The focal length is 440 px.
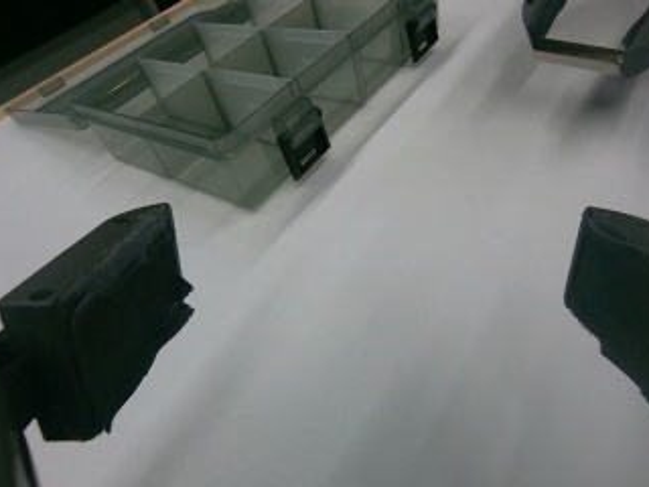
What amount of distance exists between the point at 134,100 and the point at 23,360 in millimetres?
246

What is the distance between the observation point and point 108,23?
64.09 inches

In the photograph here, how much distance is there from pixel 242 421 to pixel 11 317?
91mm

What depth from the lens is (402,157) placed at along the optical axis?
0.698 ft

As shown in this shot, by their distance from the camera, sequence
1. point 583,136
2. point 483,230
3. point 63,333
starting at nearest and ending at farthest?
1. point 63,333
2. point 483,230
3. point 583,136

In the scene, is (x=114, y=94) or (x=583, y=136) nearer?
(x=583, y=136)

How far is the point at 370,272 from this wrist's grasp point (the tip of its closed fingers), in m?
0.06

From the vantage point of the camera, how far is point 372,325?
152mm

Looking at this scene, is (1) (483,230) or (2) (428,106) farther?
(2) (428,106)

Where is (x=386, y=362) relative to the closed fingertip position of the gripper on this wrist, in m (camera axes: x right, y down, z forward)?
(0.006, 0.037, 0.031)

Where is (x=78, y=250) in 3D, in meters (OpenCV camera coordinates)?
(-0.043, 0.001, 0.078)

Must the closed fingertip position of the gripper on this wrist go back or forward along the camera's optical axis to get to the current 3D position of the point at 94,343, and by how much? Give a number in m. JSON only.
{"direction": "back", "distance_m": 0.041}

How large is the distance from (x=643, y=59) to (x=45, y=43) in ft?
6.46

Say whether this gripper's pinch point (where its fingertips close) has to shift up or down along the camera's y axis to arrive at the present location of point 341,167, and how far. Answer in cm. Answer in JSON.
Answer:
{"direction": "up", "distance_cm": 4.0}

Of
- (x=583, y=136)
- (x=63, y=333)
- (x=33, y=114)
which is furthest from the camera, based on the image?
(x=33, y=114)

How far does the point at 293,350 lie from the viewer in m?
0.15

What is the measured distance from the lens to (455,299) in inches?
5.97

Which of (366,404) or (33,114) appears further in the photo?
(33,114)

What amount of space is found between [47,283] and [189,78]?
205 millimetres

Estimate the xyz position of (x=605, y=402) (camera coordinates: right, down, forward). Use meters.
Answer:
(0.078, 0.044, 0.118)

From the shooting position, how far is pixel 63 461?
0.477 ft

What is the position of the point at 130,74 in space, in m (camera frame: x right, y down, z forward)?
(-0.115, -0.101, 0.266)

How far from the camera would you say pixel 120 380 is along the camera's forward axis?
0.07 meters

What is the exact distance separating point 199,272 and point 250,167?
51 millimetres

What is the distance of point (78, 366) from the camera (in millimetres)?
67

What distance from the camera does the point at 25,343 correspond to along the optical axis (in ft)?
0.21

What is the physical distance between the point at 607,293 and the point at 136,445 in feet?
0.46
